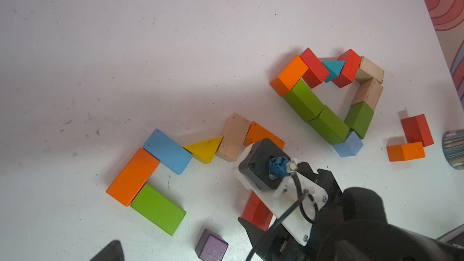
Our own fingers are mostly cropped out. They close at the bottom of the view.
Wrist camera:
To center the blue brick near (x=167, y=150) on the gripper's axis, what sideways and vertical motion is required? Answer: 7.5 cm to the left / 5.4 cm down
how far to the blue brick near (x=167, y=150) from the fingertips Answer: about 19.3 cm
